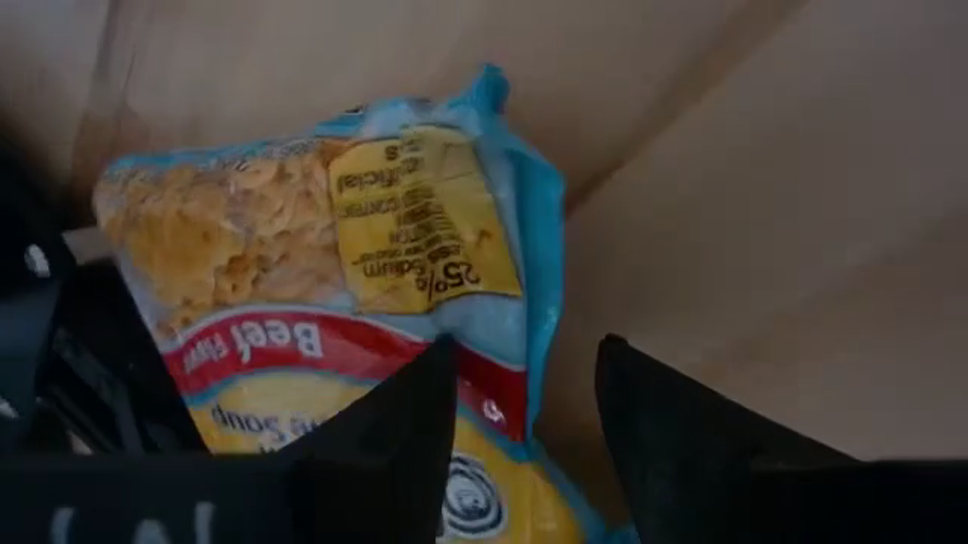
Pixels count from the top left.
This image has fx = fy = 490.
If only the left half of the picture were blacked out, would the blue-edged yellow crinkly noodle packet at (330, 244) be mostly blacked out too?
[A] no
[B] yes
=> B
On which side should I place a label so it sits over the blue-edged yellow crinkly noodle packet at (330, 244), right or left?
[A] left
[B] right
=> A
